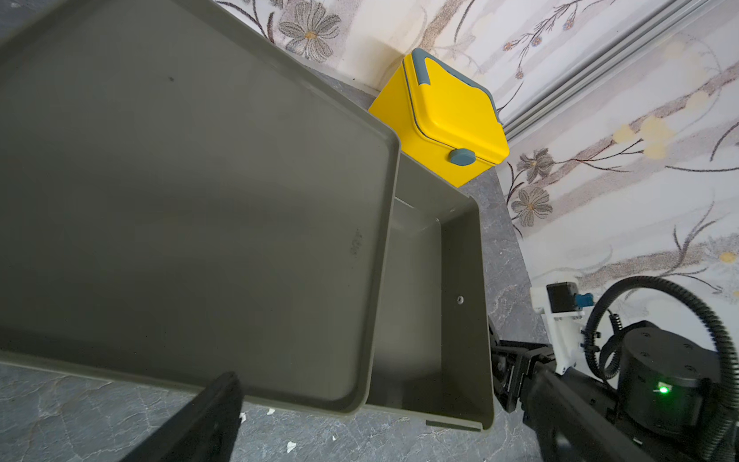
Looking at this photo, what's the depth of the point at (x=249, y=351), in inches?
5.6 inches or so.
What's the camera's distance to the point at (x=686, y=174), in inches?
Around 21.9 inches.
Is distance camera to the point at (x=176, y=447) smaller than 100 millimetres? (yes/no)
Yes
